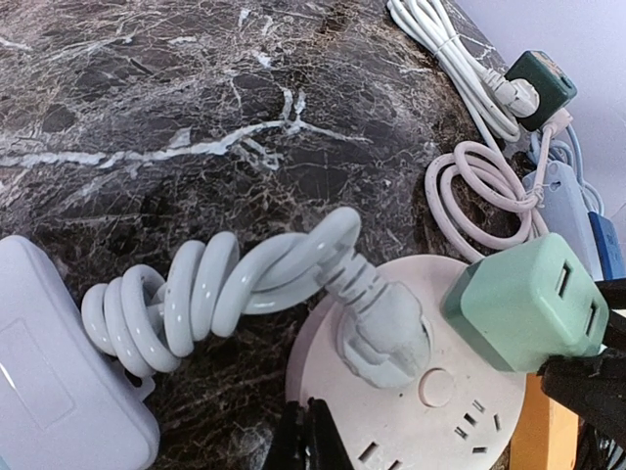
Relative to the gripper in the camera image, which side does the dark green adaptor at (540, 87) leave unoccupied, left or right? left
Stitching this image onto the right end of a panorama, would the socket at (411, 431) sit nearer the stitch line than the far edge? no
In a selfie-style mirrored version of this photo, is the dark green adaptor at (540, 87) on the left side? yes
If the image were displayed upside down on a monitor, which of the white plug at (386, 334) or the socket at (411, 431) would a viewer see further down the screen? the white plug
